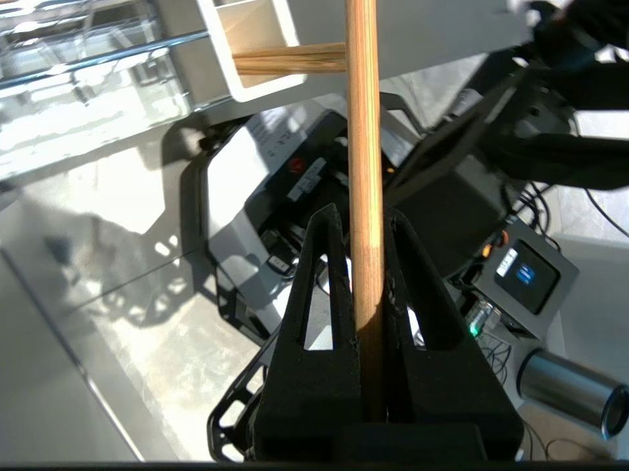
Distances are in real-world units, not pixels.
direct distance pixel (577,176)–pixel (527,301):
0.289 m
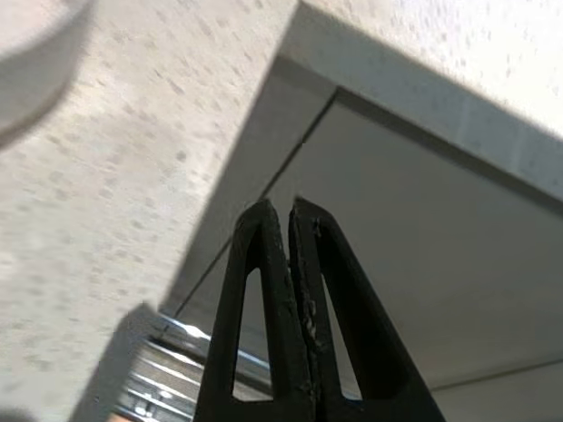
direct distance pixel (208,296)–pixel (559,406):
0.397 m
